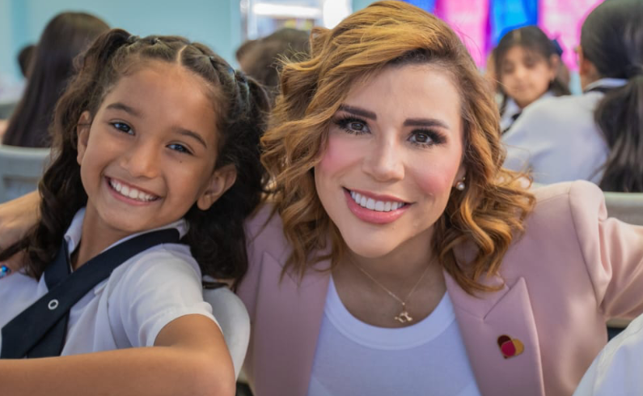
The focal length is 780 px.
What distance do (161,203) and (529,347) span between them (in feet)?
2.19

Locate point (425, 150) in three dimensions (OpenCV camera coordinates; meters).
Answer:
(0.16, -0.08, 1.23)

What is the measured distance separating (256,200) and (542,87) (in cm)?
267

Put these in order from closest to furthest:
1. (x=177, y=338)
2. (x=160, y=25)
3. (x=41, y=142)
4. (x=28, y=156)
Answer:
(x=177, y=338)
(x=28, y=156)
(x=41, y=142)
(x=160, y=25)

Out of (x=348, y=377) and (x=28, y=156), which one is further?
(x=28, y=156)

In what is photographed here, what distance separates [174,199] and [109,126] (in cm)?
17

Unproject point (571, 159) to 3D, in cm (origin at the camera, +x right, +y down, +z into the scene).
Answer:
(83, -13, 253)

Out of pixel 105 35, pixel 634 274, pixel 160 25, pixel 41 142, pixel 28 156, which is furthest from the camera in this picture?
pixel 160 25

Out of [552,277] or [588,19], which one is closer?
[552,277]

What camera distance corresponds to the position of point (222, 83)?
141 centimetres

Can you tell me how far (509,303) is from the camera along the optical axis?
4.27 ft

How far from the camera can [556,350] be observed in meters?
1.31

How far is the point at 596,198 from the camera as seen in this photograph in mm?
1316

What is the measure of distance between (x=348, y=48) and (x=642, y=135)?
1502 mm

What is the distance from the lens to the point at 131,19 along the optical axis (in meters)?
10.3

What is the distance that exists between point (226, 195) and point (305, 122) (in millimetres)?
310

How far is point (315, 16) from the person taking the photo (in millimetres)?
9648

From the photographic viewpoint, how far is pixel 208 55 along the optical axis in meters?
1.43

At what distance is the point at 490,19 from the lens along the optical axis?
805cm

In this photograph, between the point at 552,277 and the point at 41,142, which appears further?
the point at 41,142

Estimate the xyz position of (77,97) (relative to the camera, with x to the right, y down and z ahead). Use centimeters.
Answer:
(-46, -19, 153)

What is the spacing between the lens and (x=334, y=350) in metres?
1.43

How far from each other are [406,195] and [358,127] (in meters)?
0.14
